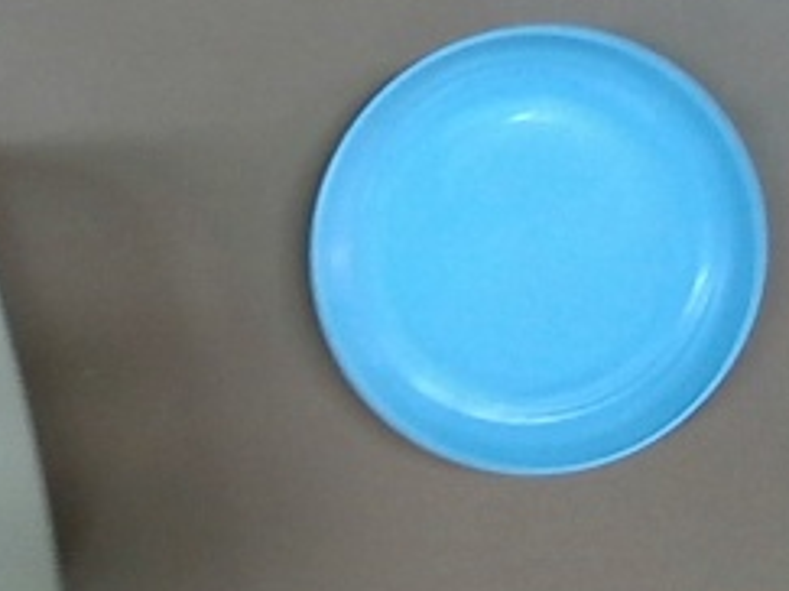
Question: Can I get the width of the blue plate located at column 543, row 232?
Answer: 0.201 metres.

Question: Work out how far the blue plate located at column 543, row 232 is from the camera's viewpoint.
Answer: 0.568 metres.

